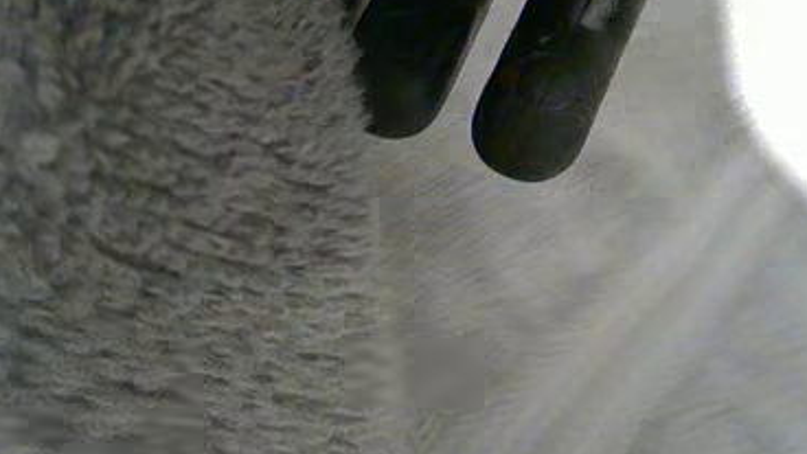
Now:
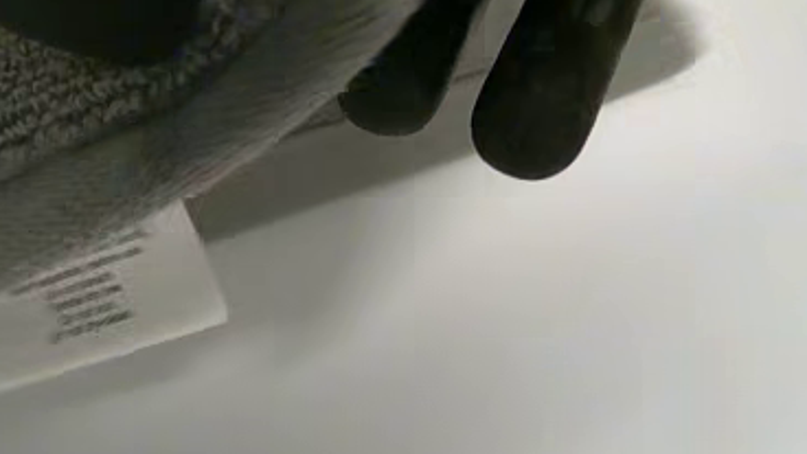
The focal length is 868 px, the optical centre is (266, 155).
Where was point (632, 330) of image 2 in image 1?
out of view
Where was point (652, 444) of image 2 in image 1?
out of view
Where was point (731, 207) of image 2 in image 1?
out of view
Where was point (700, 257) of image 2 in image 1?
out of view
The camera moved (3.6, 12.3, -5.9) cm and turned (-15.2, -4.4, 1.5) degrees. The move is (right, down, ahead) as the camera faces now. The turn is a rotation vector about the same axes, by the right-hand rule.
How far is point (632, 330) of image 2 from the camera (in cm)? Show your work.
Match in image 1: out of view, so can't triangulate
Depth: about 28.8 cm
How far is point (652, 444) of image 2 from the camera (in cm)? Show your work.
Match in image 1: out of view, so can't triangulate
Depth: about 28.2 cm
